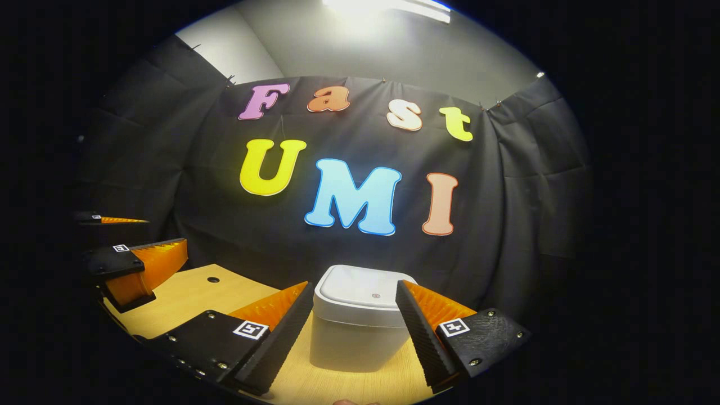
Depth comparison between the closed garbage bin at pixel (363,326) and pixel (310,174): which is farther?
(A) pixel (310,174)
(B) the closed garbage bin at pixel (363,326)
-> A
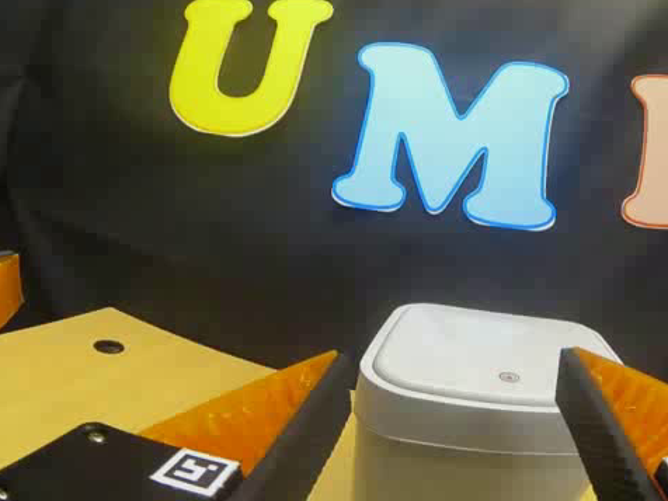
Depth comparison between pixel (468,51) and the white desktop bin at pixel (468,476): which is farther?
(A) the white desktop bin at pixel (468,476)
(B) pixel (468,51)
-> B
